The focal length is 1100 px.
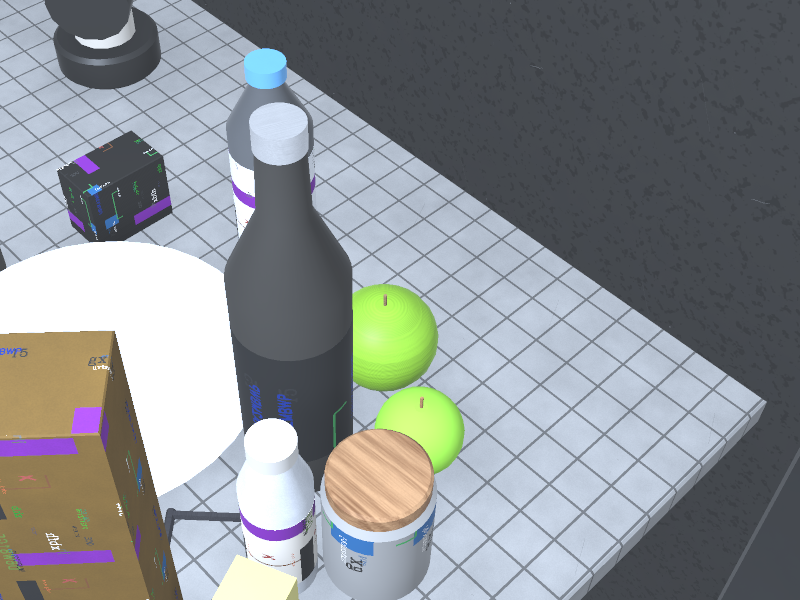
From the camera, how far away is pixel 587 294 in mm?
899

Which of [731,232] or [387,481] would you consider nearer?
[387,481]

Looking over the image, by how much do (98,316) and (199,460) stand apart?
16.8cm

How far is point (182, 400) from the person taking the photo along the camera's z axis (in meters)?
0.812

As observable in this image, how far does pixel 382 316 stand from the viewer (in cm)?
78.1

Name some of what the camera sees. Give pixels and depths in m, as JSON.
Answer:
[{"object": "jar", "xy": [378, 514], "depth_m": 0.639}, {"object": "bottle", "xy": [291, 298], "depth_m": 0.621}]

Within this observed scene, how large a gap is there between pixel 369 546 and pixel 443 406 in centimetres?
13.2

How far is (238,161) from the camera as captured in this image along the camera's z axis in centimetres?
82.0

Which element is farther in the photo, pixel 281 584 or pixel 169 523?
pixel 169 523

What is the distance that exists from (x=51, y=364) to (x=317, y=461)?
29.0cm

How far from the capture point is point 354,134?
102.2 cm

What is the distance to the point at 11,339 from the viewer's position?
0.489 m

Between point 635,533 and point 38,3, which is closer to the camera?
point 635,533

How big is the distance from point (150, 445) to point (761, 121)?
53.2 centimetres

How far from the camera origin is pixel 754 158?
898 millimetres

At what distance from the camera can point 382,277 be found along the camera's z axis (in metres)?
0.905

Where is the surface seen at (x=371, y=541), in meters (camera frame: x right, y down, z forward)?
(-0.017, 0.142, 0.649)

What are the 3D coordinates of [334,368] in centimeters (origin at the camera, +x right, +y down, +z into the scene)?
(-4.0, 4.2, 67.9)
